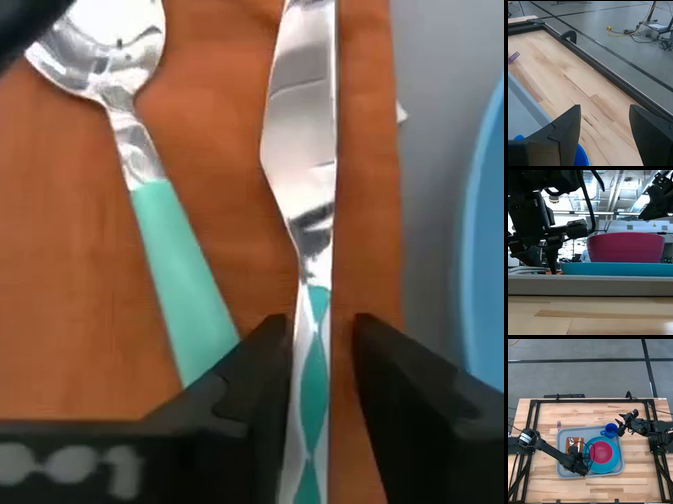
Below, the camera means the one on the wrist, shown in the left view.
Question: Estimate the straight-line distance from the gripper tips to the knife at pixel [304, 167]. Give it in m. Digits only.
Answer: 0.041

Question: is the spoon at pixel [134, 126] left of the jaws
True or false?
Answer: True

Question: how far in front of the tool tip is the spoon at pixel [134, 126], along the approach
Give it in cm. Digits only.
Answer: 2.4

